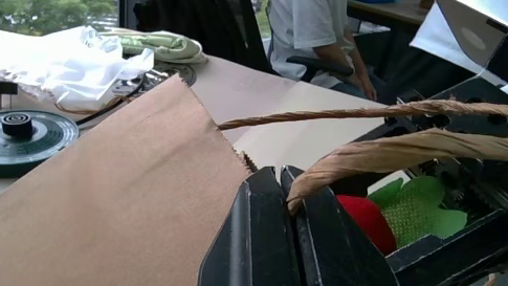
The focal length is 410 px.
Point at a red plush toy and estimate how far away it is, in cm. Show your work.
Position in the image: (363, 211)
Edges: (352, 195), (394, 250)
Apparent size = sqrt((394 - 352)^2 + (250 - 195)^2) = 69 px
True size ≈ 2.0 cm
Distance from the camera = focal length * true size / apparent size = 410 * 2.0 / 69 = 11.9 cm
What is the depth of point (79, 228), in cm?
14.3
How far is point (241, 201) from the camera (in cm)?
7.8
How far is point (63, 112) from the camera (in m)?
0.49
